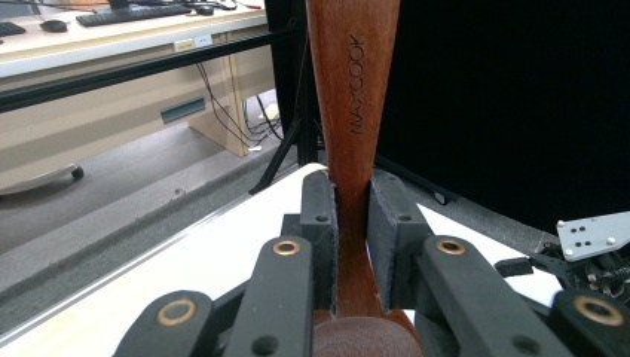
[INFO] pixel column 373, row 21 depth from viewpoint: 7cm
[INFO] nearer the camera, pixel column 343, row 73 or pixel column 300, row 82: pixel column 343, row 73
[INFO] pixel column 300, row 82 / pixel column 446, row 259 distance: 132cm
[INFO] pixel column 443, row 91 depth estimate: 114cm
